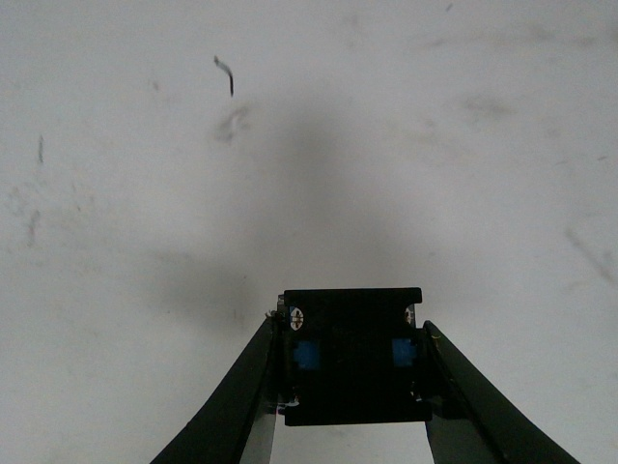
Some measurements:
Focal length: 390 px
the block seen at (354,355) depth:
0.085 m
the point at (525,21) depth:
0.298 m
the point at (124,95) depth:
0.254 m
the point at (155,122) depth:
0.248 m
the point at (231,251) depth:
0.221 m
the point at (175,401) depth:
0.192 m
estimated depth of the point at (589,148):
0.259 m
